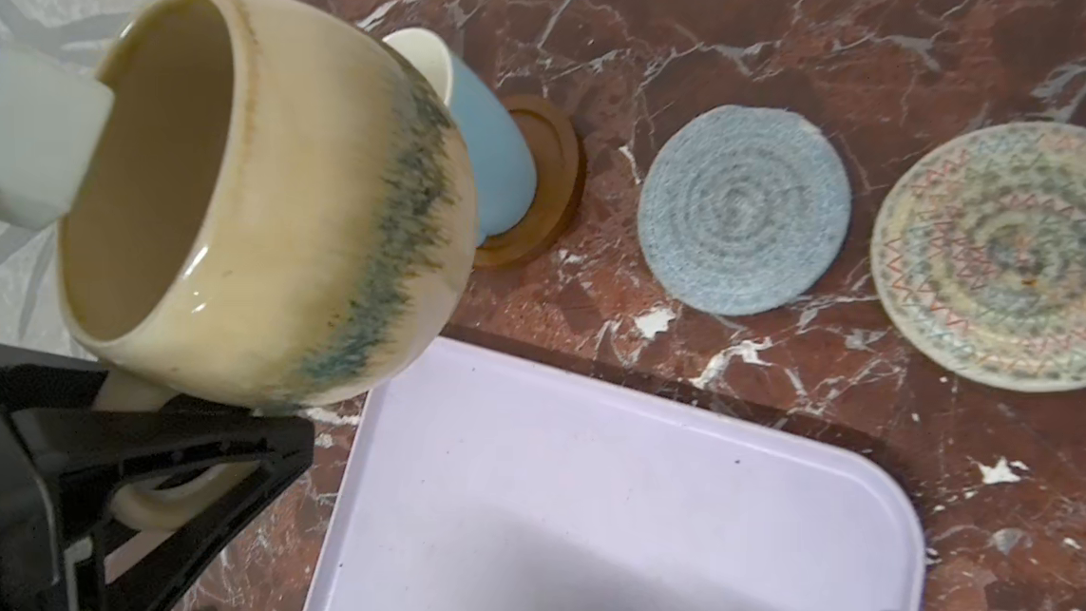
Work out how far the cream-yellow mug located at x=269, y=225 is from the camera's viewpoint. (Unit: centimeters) About 13.3cm from the camera.
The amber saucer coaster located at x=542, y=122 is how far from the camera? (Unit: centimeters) I'd say 40.8cm.
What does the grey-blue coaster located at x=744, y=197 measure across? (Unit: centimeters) 10.5cm or so.
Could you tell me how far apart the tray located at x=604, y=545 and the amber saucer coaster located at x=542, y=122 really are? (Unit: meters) Straight line: 0.235m.
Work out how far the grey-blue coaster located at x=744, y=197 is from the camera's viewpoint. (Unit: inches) It's 13.0in away.
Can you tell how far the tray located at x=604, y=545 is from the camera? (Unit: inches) The depth is 12.7in.
